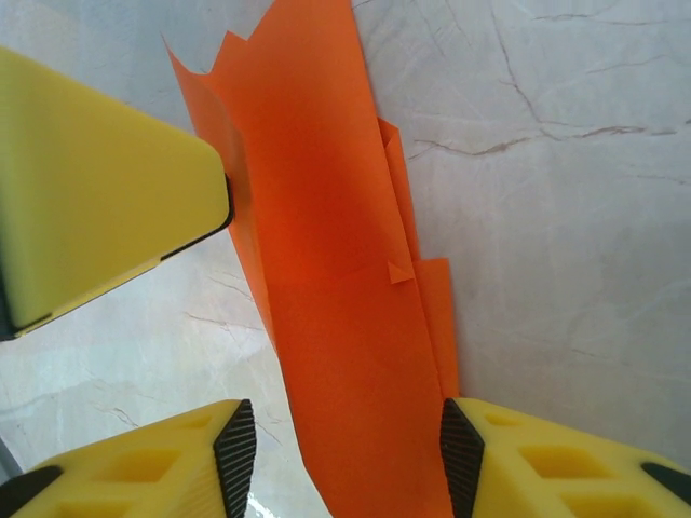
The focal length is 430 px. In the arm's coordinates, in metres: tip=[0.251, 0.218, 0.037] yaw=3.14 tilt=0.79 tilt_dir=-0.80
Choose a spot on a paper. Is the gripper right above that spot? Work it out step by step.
Paper: at (356, 310)
Going straight down, the gripper lands at: (402, 396)
Error right in the image ≈ -0.014 m
Error up in the image ≈ 0.023 m
Image right, in the arm's axes = (cos(yaw), sin(yaw)) = (cos(3.14), sin(3.14)) = (-1.000, 0.002)
Image up, in the arm's axes = (-sin(yaw), cos(yaw)) = (-0.002, -1.000)
Move = error right * image right + error up * image up = -0.014 * (-1.000, 0.002) + 0.023 * (-0.002, -1.000) = (0.014, -0.023) m
Goal = tip + move = (0.251, 0.218) + (0.014, -0.023) = (0.265, 0.195) m
Length of the move = sqrt(0.014^2 + (-0.023)^2) = 0.027 m
Lined up (within 0.02 m)? 0.027 >= 0.02, so no
